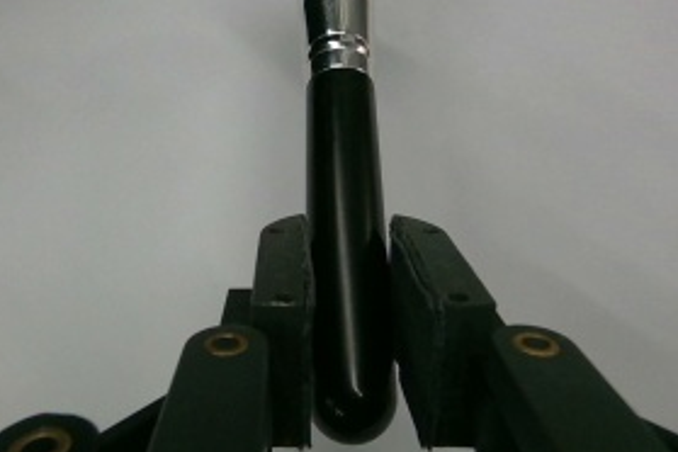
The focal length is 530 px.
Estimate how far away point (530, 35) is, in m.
0.195
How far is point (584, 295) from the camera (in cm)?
14.9
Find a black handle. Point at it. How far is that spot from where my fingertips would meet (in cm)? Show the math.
Where the fingertips would meet: at (344, 259), depth ≈ 11.2 cm
Black handle: at (348, 239), depth ≈ 9.1 cm
Ahead = object depth − fingertip depth = 9.1 − 11.2 = -2.1 cm
Right of the fingertips ≈ -0.1 cm
Down from the fingertips ≈ -0.5 cm
Straight-line distance = √(ahead² + right² + down²) = √((-2.1)² + (-0.1)² + (-0.5)²) = 2.2 cm
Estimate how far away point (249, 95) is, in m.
0.191
